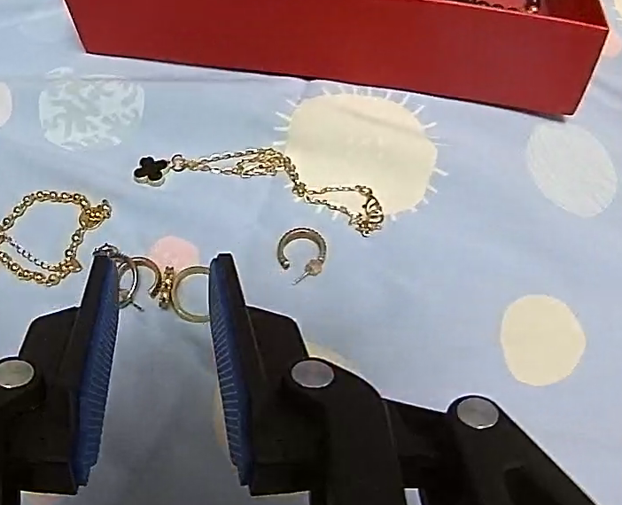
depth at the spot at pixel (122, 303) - 0.18 m
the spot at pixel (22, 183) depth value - 0.20 m
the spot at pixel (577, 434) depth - 0.17 m
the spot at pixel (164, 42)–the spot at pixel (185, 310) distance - 0.12 m
